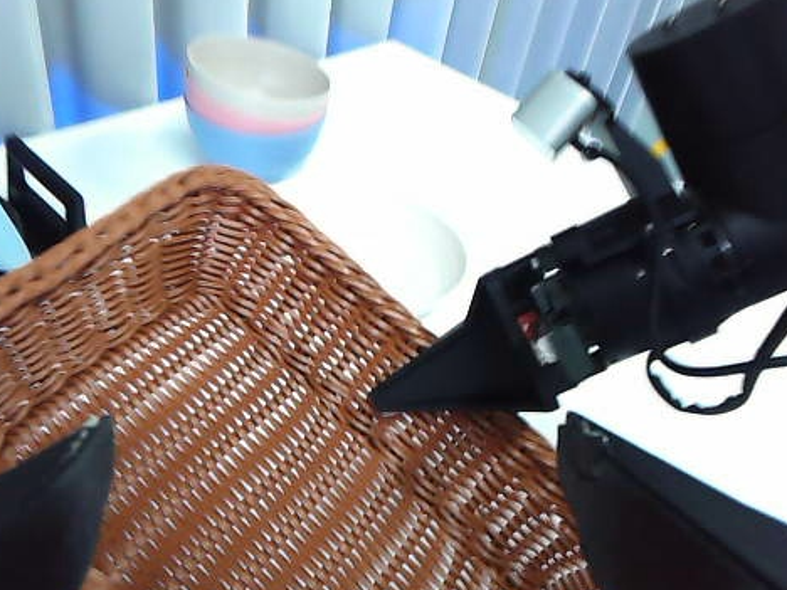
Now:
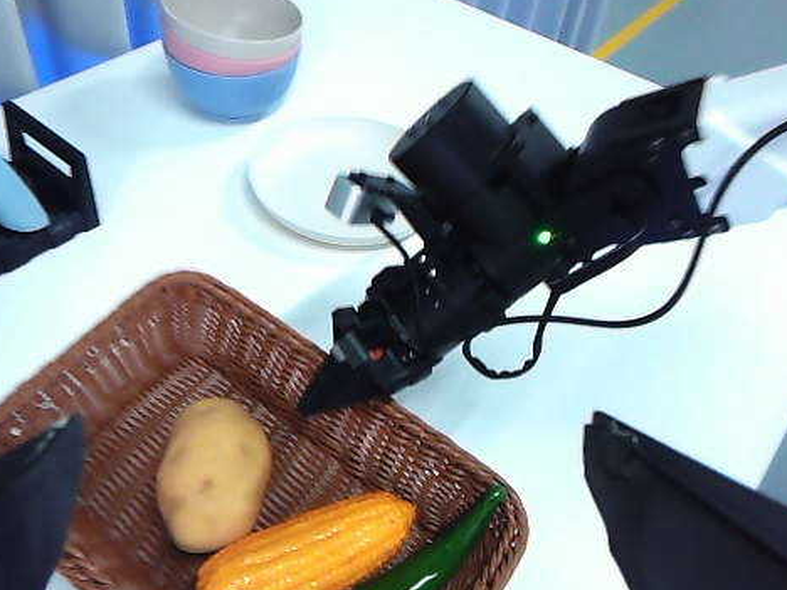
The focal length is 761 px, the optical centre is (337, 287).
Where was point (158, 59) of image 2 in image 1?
[179, 114]
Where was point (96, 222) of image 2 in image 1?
hidden
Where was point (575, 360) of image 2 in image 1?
hidden
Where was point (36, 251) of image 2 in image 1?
hidden
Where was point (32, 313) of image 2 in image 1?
out of view
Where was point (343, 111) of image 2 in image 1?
[366, 184]
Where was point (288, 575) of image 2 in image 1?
out of view
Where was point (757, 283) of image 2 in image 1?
out of view
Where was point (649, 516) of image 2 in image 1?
on the gripper
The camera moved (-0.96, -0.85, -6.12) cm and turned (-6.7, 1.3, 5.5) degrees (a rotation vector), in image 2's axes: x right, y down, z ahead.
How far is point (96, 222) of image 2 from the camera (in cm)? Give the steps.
Same point in image 1: hidden, so can't triangulate
Depth ≈ 70.7 cm
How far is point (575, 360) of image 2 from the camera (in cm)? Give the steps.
Same point in image 1: hidden, so can't triangulate
Depth ≈ 64.0 cm
